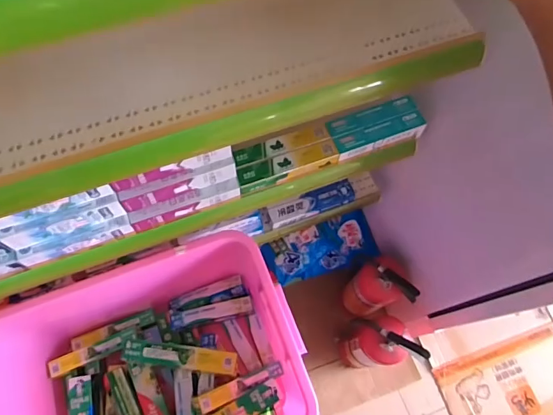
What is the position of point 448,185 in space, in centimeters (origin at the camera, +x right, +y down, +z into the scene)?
(43.8, -5.6, 107.9)

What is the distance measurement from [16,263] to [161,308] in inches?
14.57

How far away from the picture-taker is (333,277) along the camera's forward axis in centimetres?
143.2

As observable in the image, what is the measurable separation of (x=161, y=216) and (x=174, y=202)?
0.037 m

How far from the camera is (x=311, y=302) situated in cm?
148.5

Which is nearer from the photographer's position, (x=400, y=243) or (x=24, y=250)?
(x=24, y=250)

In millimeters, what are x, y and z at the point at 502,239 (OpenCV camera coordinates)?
(524, 73, 980)

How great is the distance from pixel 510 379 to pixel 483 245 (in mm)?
638

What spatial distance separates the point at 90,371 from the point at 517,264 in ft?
3.247

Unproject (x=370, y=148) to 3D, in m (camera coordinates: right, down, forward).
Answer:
(0.184, -0.115, 0.827)

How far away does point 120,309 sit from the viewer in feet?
3.225

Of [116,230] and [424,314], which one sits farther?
[424,314]

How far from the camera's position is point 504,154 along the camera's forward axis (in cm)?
92.3

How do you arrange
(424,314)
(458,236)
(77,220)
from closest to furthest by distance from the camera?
(77,220), (458,236), (424,314)

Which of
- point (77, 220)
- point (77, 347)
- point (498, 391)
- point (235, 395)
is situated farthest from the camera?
point (498, 391)

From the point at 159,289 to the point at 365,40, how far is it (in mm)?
701

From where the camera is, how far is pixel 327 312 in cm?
146.8

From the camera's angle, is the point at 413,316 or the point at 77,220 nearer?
the point at 77,220

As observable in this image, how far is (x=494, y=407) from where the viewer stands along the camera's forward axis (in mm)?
1365

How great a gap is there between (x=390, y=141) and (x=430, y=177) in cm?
33.8

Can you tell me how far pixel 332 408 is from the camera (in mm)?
1447

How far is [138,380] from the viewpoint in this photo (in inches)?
35.48

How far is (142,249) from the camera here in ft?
3.107
